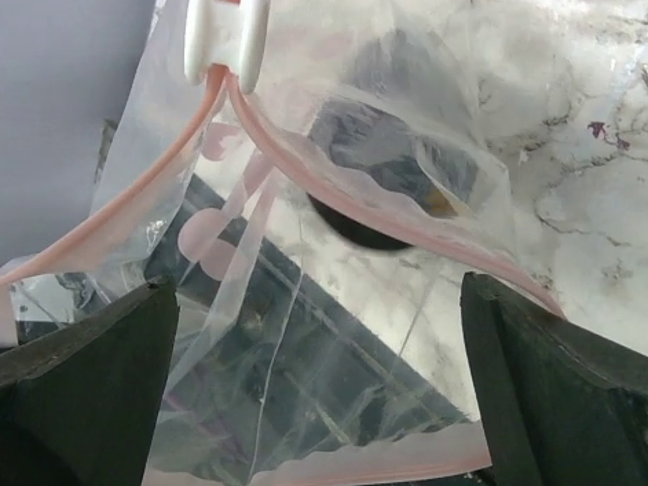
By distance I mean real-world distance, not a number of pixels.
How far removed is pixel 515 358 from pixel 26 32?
666mm

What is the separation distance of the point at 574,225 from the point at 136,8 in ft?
1.92

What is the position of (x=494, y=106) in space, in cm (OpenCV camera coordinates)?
(10.9, -8.7, 33.8)

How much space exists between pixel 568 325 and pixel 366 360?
34.6cm

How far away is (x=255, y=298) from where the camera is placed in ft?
1.69

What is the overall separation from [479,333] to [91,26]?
2.157 feet

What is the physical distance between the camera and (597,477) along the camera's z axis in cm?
7.2

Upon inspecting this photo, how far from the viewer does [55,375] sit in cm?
8.8

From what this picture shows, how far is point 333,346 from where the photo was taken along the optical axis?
18.22 inches

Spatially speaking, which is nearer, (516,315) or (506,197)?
(516,315)

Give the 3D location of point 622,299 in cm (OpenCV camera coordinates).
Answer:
(16.7, 3.2, 29.6)

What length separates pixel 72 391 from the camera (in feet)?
0.31

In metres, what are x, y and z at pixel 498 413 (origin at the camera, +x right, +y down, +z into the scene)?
(0.038, 0.037, 0.118)

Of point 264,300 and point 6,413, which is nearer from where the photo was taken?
point 6,413

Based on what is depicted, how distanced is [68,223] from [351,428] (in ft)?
1.71

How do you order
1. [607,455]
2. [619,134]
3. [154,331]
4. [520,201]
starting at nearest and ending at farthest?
1. [607,455]
2. [154,331]
3. [619,134]
4. [520,201]

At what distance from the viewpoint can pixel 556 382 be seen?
0.09 m

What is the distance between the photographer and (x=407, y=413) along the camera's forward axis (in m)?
0.41

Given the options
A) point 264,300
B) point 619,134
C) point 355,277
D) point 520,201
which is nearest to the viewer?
point 619,134

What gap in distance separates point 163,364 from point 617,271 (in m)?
0.26

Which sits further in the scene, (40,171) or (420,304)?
(40,171)

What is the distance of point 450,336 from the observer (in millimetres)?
379

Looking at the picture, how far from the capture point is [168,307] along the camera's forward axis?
0.14 metres
